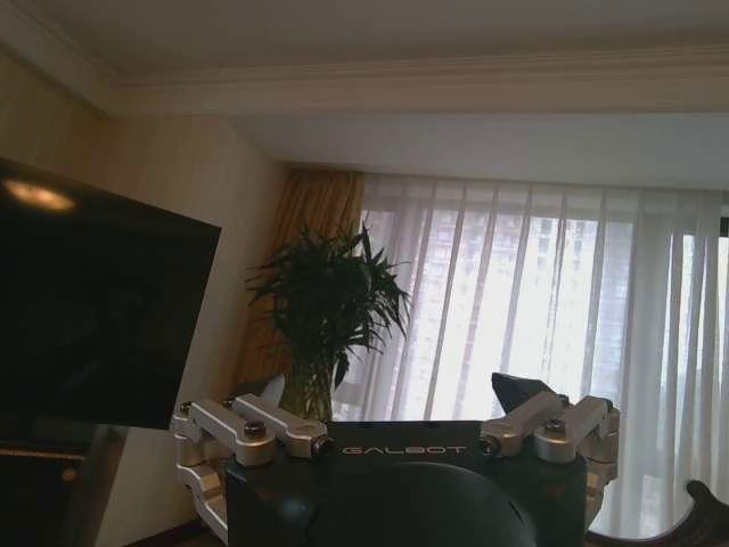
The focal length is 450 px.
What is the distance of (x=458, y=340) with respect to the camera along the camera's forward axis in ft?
8.134

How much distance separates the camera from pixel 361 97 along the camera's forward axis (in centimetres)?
199.1

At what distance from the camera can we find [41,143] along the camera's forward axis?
2246mm

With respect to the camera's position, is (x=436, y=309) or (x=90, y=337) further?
(x=436, y=309)

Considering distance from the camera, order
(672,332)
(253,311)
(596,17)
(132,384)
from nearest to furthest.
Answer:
1. (596,17)
2. (132,384)
3. (672,332)
4. (253,311)

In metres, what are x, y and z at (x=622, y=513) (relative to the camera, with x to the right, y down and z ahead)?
(1.188, 1.094, 2.064)

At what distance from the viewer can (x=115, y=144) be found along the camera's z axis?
96.33 inches

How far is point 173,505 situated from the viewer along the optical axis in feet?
7.679

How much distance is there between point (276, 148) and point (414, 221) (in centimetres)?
92.2

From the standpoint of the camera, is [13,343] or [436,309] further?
[436,309]

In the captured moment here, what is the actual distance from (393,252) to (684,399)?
165.9 cm

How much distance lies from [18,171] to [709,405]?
312.3 centimetres

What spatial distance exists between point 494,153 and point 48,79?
2.212 meters

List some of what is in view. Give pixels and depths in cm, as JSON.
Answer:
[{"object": "potted palm", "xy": [325, 301], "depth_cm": 187.7}]

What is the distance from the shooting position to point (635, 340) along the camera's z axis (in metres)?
2.230

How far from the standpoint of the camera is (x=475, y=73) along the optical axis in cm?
182.7

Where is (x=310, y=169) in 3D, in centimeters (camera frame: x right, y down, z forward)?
(-35.8, -69.4, 286.2)

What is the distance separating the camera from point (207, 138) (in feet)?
7.482
